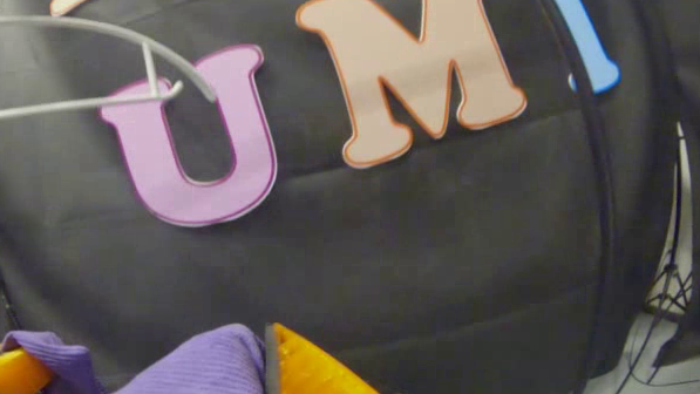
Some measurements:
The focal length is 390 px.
- Say how far the spot at pixel (482, 154) is from the spot at pixel (524, 151).
a: 9 centimeters
b: 4 centimeters
c: 2 centimeters
- a: 9 centimeters
- how far the spot at pixel (502, 56) from the spot at pixel (94, 171)
a: 74 centimeters
b: 52 centimeters
- a: 74 centimeters
- Let me know the depth of the spot at pixel (94, 171).
a: 52 centimeters
b: 25 centimeters
- a: 52 centimeters
